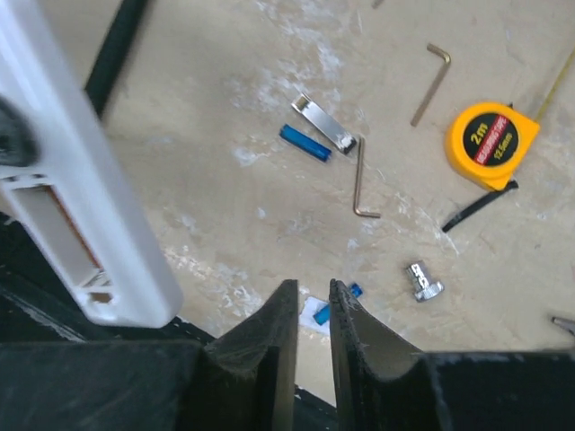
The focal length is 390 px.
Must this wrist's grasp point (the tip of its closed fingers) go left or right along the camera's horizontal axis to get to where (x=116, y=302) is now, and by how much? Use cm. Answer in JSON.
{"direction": "left", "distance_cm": 7.9}

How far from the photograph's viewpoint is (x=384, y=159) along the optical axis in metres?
0.302

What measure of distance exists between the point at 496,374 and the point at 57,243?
0.167m

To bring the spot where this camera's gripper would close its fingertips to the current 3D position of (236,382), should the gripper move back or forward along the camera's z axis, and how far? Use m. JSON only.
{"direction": "back", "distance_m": 0.105}

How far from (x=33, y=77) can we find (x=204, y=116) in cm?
20.0

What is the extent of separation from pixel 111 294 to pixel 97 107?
216 millimetres

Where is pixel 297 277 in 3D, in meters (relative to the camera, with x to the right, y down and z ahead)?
(0.009, 0.050, 0.313)

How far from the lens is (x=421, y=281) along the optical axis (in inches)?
11.17

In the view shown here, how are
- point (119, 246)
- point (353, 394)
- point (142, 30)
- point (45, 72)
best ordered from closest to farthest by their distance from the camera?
point (353, 394), point (45, 72), point (119, 246), point (142, 30)

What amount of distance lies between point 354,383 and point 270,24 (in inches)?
12.07

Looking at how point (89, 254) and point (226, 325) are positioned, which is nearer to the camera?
point (89, 254)

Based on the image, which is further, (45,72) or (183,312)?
(183,312)

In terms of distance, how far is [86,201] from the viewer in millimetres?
141

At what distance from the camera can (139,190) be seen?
1.081 feet

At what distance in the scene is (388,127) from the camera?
30.1cm

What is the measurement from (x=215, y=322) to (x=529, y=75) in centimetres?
31.6

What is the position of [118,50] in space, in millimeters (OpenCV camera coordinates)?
(-132, -130, 318)

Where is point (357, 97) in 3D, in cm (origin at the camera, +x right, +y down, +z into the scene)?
(5.5, -9.3, 30.4)

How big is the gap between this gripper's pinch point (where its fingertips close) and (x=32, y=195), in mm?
109

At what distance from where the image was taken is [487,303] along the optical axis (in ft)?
0.961

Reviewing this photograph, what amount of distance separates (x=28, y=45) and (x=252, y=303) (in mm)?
237

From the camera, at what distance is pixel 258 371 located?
60 mm

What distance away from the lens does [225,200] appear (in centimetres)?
32.0

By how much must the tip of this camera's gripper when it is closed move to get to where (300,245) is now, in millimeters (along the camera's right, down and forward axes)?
(1, -4, 165)

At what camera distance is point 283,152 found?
0.313 metres

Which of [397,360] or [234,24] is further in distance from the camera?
[234,24]

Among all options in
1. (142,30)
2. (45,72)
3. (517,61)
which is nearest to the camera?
(45,72)
